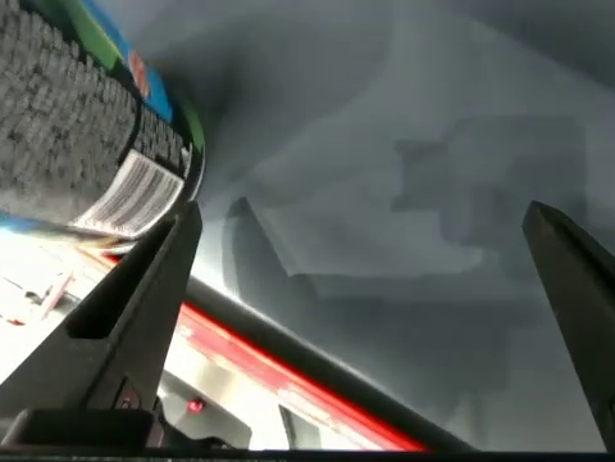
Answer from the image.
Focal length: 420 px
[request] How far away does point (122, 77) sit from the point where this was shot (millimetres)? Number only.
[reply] 103
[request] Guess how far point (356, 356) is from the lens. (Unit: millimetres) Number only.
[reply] 142
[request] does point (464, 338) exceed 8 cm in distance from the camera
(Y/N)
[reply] Y.
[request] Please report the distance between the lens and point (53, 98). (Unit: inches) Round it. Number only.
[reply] 3
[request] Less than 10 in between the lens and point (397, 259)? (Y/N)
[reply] Y.
